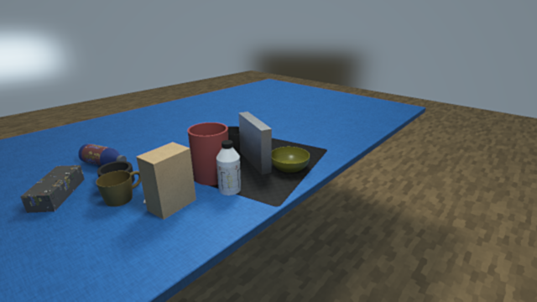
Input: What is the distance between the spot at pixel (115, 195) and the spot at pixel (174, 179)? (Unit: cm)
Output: 17.0
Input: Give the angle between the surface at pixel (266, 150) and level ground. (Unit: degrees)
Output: 90
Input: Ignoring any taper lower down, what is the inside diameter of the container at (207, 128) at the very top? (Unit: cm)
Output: 10.5
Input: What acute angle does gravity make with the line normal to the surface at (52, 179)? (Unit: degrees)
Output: 0
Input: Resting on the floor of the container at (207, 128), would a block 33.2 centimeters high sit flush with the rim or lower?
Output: Nope
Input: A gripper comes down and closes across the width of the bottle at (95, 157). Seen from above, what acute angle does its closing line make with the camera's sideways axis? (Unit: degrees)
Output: 69
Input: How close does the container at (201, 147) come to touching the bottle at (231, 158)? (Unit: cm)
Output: 1.2
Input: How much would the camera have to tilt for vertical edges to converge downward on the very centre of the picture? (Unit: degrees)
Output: 65
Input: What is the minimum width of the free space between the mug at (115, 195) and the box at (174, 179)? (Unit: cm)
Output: 6.5
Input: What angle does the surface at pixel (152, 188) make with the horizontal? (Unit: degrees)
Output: 90
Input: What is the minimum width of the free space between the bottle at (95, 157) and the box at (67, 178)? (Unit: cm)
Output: 6.4
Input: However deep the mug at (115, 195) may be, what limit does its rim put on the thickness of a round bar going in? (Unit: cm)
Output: 8.0
